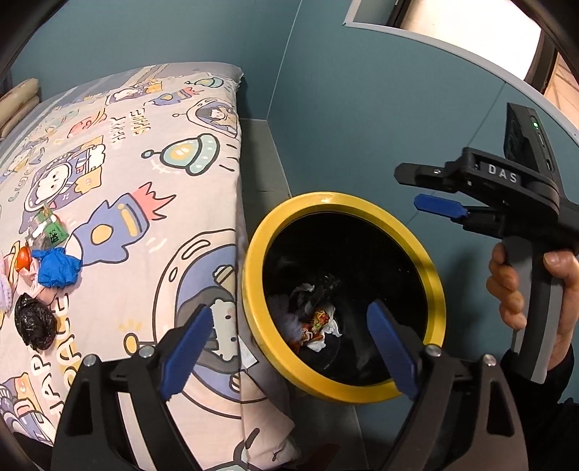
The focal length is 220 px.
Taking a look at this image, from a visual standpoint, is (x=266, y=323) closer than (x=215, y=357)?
Yes

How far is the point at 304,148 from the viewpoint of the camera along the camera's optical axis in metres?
0.937

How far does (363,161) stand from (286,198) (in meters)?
0.569

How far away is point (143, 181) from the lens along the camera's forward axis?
0.326m

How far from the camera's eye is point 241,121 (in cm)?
148.7

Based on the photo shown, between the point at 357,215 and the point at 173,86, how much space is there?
0.858 m

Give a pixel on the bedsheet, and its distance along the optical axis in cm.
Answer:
(144, 180), 32.7 cm

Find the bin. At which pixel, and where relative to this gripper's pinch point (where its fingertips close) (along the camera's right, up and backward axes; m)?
(432,276), offset (0.211, -0.009, -0.146)

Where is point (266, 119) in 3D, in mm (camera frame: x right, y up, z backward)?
(-186, 1011, -1566)

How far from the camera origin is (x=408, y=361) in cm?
6.6

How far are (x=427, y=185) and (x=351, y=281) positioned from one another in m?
0.298

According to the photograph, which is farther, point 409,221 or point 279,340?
point 409,221

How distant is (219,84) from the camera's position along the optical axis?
2.275ft

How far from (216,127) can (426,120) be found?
19.41 inches

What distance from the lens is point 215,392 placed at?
0.620ft

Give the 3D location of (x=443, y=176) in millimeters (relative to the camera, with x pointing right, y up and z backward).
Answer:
(110, 50, -126)

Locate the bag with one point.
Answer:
[35,326]

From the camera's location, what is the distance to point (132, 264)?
0.241 m

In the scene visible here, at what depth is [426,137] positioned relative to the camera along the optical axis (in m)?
0.351
